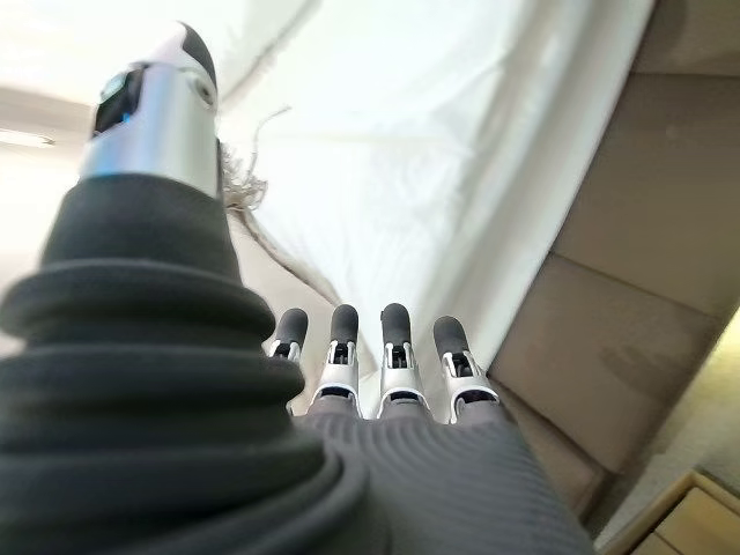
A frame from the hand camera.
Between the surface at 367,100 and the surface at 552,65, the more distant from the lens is the surface at 367,100.
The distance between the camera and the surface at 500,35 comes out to 0.348 meters.
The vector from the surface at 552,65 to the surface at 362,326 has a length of 0.347 meters.
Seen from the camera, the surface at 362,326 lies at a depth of 0.468 meters.
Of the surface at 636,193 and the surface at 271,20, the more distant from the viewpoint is the surface at 271,20.
